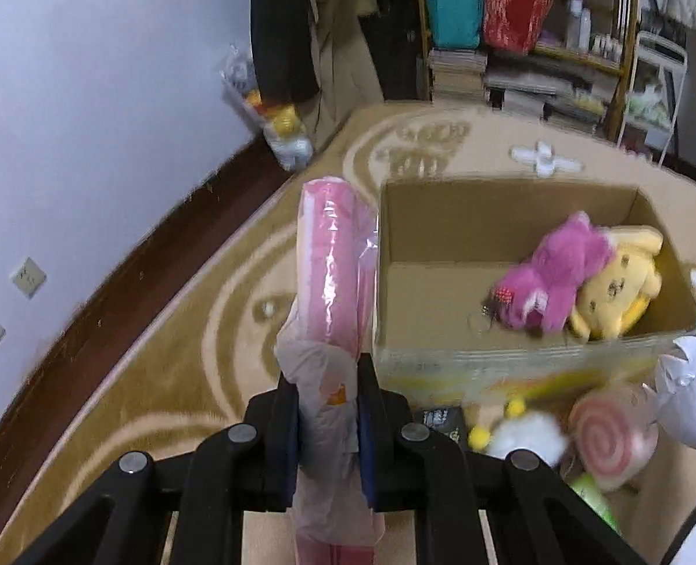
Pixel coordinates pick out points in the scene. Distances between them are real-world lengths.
The estimated distance from the point at column 291, row 199 to the point at column 111, row 342 is 33.3 in.
The real-world distance between the point at column 169, row 175 and the point at column 187, row 199 is approximately 4.6 in.
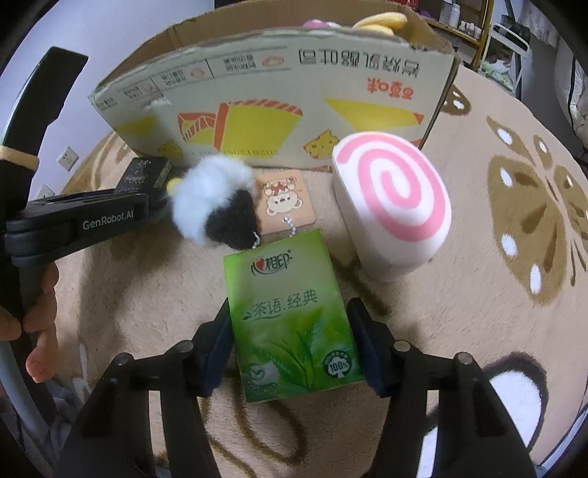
The estimated distance from the point at column 286, row 164 to the point at column 197, row 349 is 5.5 in.
The real-world distance between the point at column 221, row 216 and the point at column 469, row 346 is approximately 7.3 in.
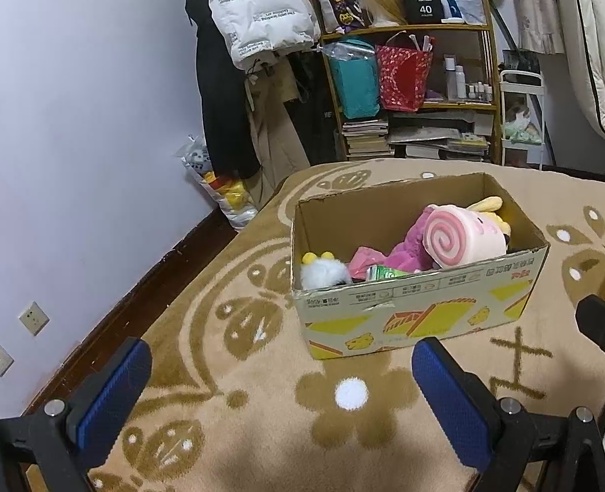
The estimated distance from the point at column 312, row 386 to the point at column 459, row 347 is 6.3 in.
The real-world distance between the point at column 333, row 364 and the point at column 182, row 181 is approximately 46.7 in.
